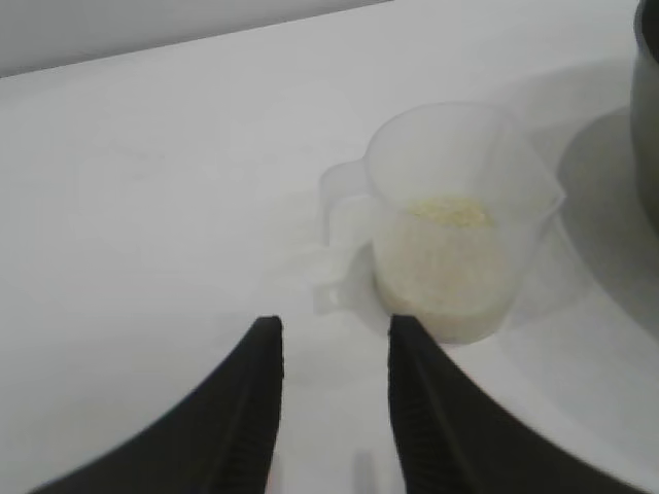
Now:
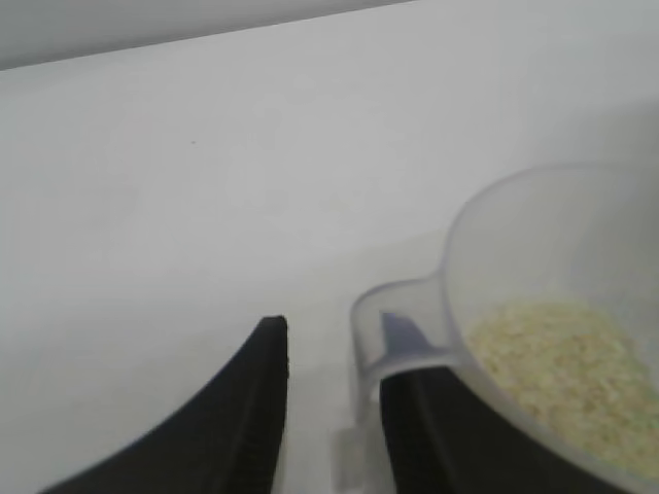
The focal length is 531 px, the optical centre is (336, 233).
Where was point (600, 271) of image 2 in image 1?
[497, 186]
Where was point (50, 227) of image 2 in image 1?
[108, 177]
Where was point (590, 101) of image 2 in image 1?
[501, 74]
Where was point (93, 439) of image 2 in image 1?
[165, 299]
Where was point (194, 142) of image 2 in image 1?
[205, 115]
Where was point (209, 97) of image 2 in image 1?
[213, 81]
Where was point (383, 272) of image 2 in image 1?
[350, 194]
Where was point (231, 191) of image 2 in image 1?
[238, 148]
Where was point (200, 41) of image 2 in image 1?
[200, 38]
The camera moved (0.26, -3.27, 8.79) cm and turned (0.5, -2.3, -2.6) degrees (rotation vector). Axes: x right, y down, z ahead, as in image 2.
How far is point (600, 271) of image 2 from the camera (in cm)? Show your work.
Match in image 1: (497, 186)
Lens distortion: small
Corrected for the turn = (497, 186) rotated by (-0.5, 2.3, 2.6) degrees = (522, 198)
Shift in x = 522 - 600 = -78 px
Pixels from centre = 522 - 336 = 186 px
Depth = (focal length * move right - pixels from centre * move ahead) / shift = (531 * 0.26 - 186 * 8.79) / (-78) = (138.06 - 1634.94) / (-78) = -1496.88 / (-78) = 19.2 cm
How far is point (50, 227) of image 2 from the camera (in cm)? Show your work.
Match in image 1: (108, 177)
Lens distortion: small
Corrected for the turn = (108, 177) rotated by (-0.5, 2.3, 2.6) degrees = (136, 173)
Shift in x = 136 - 50 = 86 px
Pixels from centre = 136 - 336 = -200 px
Depth = (focal length * move right - pixels from centre * move ahead) / shift = (531 * 0.26 - (-200) * 8.79) / 86 = (138.06 - (-1758)) / 86 = 1896.06 / 86 = 22.0 cm
